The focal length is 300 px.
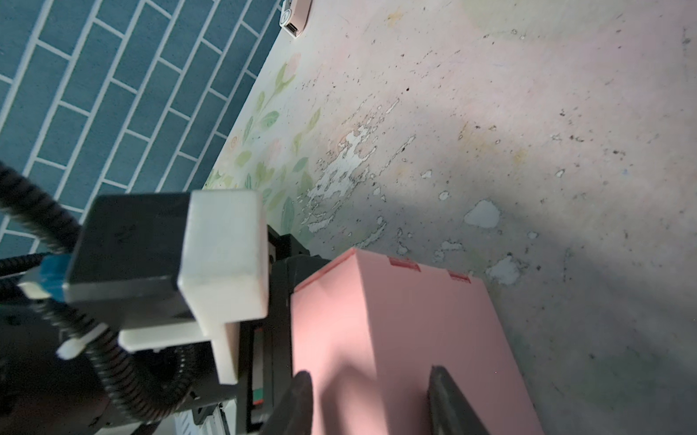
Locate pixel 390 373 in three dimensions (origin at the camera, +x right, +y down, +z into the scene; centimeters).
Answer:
(1.3, 4.4, 9.1)

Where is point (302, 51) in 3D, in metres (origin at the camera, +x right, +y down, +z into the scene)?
(-0.065, -0.227, 0.438)

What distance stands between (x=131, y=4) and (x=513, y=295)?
0.619 meters

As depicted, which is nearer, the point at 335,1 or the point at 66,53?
the point at 335,1

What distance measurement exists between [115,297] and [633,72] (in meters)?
0.240

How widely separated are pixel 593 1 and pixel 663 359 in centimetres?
18.9

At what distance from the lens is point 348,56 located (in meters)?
0.348

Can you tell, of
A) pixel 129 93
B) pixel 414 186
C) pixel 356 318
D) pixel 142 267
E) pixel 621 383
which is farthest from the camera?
pixel 129 93

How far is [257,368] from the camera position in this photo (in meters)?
0.136

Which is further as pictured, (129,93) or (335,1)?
(129,93)

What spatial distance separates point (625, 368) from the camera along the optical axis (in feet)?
0.406

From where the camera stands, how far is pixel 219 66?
0.560 metres

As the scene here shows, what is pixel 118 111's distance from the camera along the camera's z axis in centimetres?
51.5

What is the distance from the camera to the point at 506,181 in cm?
18.1

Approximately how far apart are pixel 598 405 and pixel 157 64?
2.151 feet

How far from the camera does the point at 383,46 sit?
30.6 cm

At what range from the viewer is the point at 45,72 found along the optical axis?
453mm

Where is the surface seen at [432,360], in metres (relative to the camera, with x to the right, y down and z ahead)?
(0.030, 0.048, 0.106)

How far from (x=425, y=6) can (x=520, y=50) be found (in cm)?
12.3

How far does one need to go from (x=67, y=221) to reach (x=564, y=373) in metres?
0.207

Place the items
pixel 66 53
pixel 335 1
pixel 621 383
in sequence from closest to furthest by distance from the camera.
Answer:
pixel 621 383, pixel 335 1, pixel 66 53

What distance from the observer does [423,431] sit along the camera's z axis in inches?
3.45

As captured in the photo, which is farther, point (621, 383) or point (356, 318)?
point (621, 383)
